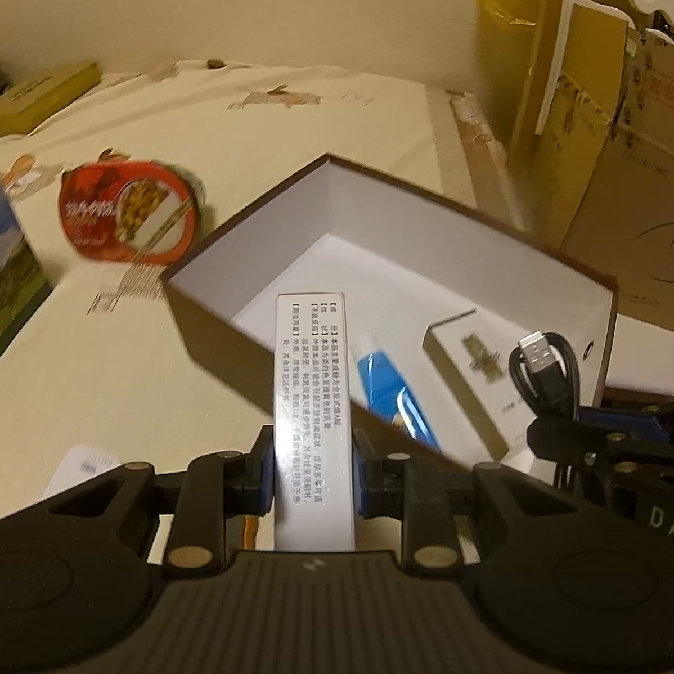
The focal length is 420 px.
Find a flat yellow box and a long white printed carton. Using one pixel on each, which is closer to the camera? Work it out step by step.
Flat yellow box: pixel (34, 98), depth ≈ 81.6 cm
Long white printed carton: pixel (312, 383), depth ≈ 14.3 cm
Comparison: 14.3 < 81.6
Closer to the camera: long white printed carton
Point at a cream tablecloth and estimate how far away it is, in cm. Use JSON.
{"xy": [112, 348], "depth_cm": 42.7}
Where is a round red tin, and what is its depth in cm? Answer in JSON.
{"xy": [129, 208], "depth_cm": 46.3}
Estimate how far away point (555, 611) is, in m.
0.043
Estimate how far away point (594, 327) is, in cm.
35.0
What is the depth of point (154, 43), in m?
0.939
